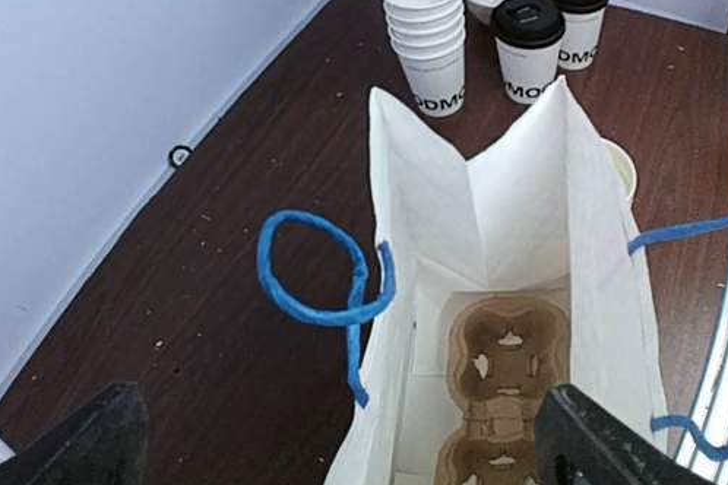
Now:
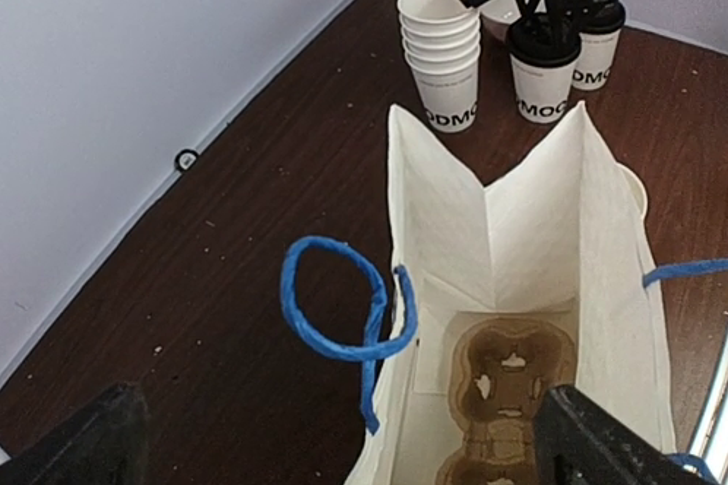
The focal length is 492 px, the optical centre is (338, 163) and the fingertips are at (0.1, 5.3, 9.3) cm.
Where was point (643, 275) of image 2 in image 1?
[628, 242]
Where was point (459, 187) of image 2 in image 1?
[443, 164]
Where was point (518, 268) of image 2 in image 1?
[508, 245]
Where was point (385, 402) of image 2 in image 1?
[377, 378]
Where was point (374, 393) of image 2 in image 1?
[362, 366]
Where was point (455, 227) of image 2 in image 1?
[442, 205]
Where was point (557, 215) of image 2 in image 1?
[545, 191]
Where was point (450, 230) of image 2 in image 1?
[438, 209]
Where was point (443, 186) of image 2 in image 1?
[428, 164]
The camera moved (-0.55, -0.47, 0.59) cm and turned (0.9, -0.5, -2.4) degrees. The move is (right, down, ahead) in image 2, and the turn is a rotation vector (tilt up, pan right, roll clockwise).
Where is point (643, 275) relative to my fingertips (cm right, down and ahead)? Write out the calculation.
Match in image 1: (628, 242)
Lens distortion: too large to triangulate
Estimated depth ≈ 17.4 cm
Right of the camera ≈ 12.7 cm
Down from the camera ≈ 4.6 cm
Offset = (right, down, depth) - fingertips = (12.7, 4.6, 17.4) - (0.1, 5.3, 9.3) = (12.6, -0.7, 8.1) cm
Would closing now pinch that exact spot? no
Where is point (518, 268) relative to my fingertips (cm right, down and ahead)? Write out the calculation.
Match in image 1: (508, 245)
Lens distortion: small
Corrected for the turn = (508, 245) rotated by (-0.9, 0.5, 2.4) degrees = (510, 260)
Disparity in x = 510 - 518 = -8 px, too small to triangulate
Estimated depth ≈ 32.3 cm
Right of the camera ≈ 12.6 cm
Down from the camera ≈ 7.3 cm
Offset = (right, down, depth) - fingertips = (12.6, 7.3, 32.3) - (0.1, 5.3, 9.3) = (12.5, 2.0, 23.0) cm
Would closing now pinch that exact spot? no
